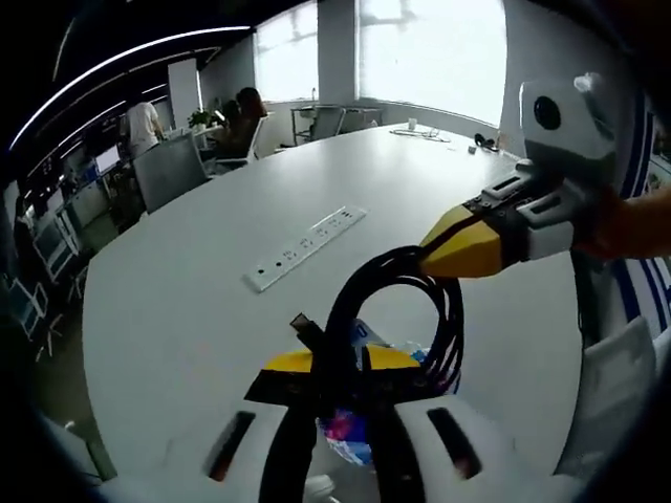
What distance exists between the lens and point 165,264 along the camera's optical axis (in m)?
0.376

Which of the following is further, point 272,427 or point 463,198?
point 463,198

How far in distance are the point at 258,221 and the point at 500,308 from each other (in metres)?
0.521

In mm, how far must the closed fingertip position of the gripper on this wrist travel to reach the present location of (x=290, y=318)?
192

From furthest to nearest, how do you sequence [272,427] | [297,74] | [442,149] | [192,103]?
1. [192,103]
2. [297,74]
3. [442,149]
4. [272,427]

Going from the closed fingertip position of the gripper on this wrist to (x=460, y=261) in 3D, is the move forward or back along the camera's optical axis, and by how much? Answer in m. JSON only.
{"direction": "back", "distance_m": 0.020}

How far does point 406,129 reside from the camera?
140.2 cm

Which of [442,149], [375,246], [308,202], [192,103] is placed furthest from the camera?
[192,103]

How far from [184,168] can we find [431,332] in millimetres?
1496

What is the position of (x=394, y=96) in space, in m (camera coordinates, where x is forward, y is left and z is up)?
(2.056, -0.619, 1.765)

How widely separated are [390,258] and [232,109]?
2158mm

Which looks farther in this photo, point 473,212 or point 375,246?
point 375,246

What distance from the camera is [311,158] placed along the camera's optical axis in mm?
815

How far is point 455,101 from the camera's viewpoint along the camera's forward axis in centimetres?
166.5

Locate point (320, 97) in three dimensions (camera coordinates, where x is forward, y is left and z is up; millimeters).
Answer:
(2588, 294, 2148)

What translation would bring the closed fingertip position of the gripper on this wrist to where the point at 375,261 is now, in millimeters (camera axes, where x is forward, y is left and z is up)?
(6, -23, 44)

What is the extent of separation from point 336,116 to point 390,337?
4.318 feet

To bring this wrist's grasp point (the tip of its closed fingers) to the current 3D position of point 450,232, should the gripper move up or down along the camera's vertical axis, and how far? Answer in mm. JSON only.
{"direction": "up", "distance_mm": 61}

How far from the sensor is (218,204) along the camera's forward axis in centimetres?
55.9

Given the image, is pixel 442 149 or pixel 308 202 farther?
pixel 442 149

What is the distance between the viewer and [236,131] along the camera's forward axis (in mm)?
1492

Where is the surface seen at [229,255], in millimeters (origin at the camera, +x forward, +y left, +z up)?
(397, 221, -10)

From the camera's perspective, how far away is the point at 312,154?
2.810ft

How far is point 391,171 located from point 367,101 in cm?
219.6

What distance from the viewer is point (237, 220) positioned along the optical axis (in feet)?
1.603

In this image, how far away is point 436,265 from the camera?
0.113 meters

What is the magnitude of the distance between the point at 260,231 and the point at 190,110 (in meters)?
5.686
